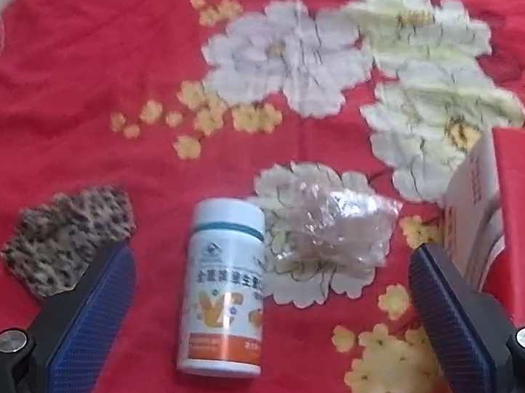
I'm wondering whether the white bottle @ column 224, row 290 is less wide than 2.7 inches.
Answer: yep
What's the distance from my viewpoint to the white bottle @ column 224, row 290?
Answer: 244 millimetres
